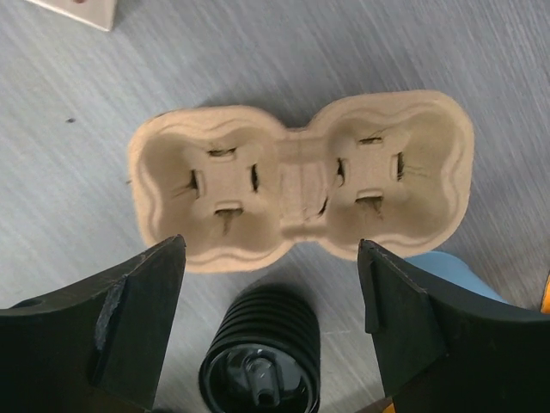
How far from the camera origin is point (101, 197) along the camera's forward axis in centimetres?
28.5

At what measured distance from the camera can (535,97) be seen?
26.3 cm

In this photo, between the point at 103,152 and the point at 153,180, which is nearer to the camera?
the point at 153,180

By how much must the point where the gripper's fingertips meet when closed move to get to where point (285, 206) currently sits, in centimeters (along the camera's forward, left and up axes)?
(6.5, -0.9, 1.8)

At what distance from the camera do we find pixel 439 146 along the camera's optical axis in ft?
0.70

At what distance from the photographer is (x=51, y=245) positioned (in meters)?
0.30

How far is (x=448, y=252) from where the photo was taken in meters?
0.30

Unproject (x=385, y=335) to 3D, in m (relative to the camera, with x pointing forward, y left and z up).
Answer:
(0.110, -0.036, -0.043)

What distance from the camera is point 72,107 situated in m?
0.26

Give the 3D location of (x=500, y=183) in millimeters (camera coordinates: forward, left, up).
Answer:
(285, -192, 19)

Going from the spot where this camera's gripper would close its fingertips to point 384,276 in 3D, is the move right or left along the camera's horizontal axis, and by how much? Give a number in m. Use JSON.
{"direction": "right", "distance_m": 0.039}

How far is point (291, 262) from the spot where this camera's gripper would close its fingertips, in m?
0.16

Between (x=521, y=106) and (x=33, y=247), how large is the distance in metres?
0.43

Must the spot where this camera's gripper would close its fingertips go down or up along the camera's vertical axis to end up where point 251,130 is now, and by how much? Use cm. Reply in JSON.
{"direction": "up", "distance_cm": 6.5}

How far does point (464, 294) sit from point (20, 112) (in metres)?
0.32

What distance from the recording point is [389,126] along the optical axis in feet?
0.69

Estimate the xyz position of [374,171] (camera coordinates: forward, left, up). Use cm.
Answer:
(25.1, -7.3, 2.6)

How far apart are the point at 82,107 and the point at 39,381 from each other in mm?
252

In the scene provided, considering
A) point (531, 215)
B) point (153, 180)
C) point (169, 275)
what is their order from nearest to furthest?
point (169, 275) → point (153, 180) → point (531, 215)

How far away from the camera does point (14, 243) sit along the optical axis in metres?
0.30

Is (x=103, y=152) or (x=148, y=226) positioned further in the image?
(x=103, y=152)

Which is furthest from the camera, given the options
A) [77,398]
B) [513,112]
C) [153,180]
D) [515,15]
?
[513,112]

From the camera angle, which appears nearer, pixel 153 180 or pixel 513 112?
pixel 153 180

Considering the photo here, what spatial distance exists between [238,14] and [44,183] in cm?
21.0

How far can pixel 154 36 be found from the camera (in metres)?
0.25

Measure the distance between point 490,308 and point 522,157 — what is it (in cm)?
26.7

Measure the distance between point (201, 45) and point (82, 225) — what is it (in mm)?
183
